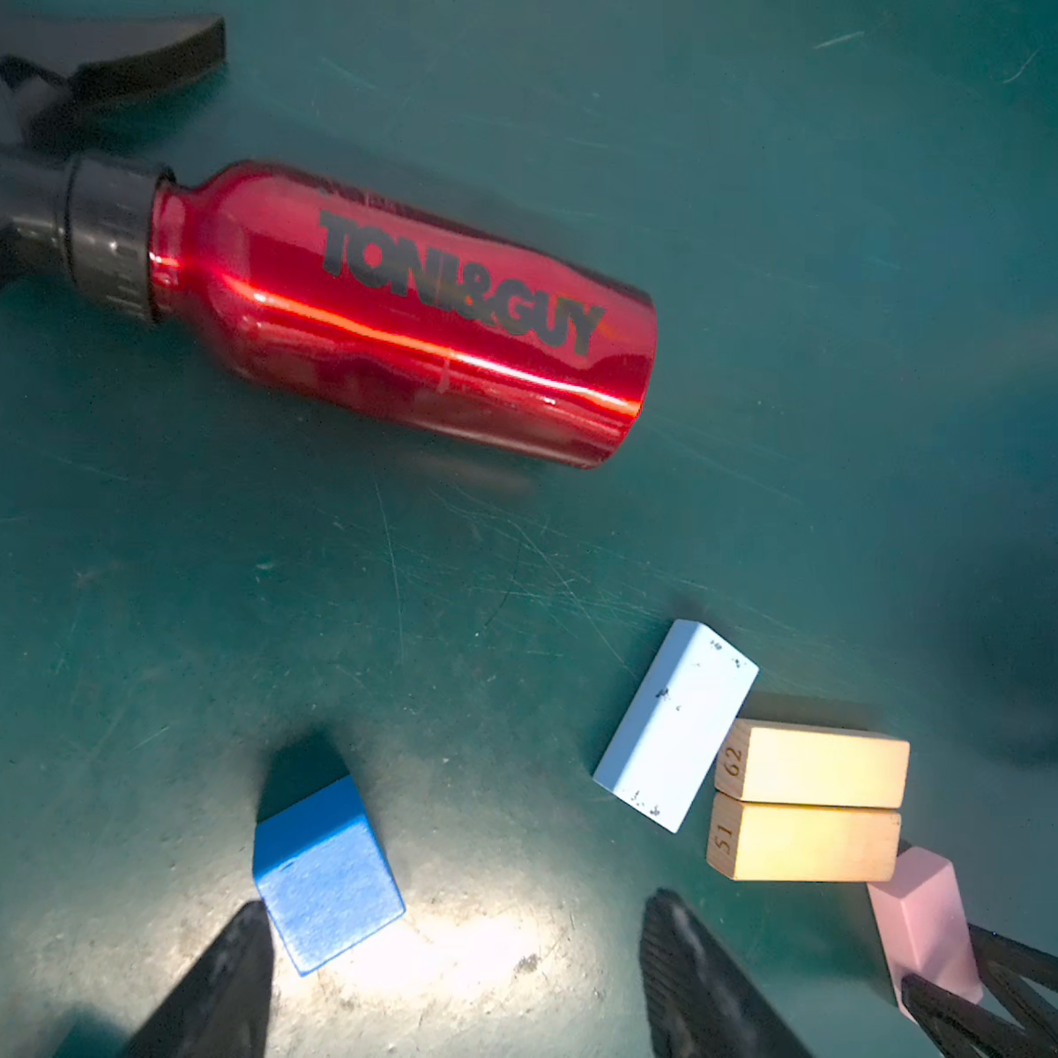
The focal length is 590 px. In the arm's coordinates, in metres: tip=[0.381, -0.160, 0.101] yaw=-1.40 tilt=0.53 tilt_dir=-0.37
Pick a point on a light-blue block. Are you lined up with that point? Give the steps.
Light-blue block: at (322, 868)
Spot straight below the gripper: (364, 755)
Gap right in the picture ≈ -0.014 m
Gap up in the picture ≈ -0.018 m
Picture right, in the arm's axes = (cos(yaw), sin(yaw)) = (cos(-1.40), sin(-1.40)) = (0.170, -0.985)
Picture up, in the arm's axes = (-sin(yaw), cos(yaw)) = (0.985, 0.170)
Move = gap right · picture right + gap up · picture up = -0.014 · (0.170, -0.985) + (-0.018) · (0.985, 0.170) = (-0.020, 0.011) m
New position = tip + move = (0.381, -0.160) + (-0.020, 0.011) = (0.361, -0.149) m
Length of the move = √((-0.020)² + 0.011²) = 0.023 m
Lined up (within 0.02 m)? 0.023 ≥ 0.02, so no
